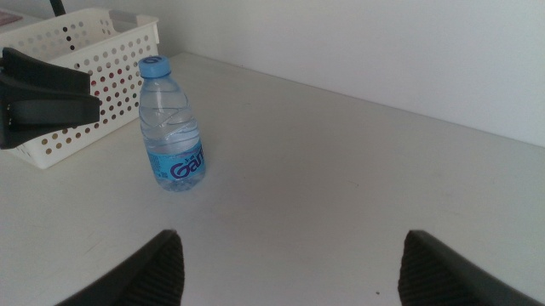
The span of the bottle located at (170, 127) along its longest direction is 165 mm.
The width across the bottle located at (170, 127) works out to 63 mm.
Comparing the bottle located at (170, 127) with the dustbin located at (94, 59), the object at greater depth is the dustbin.
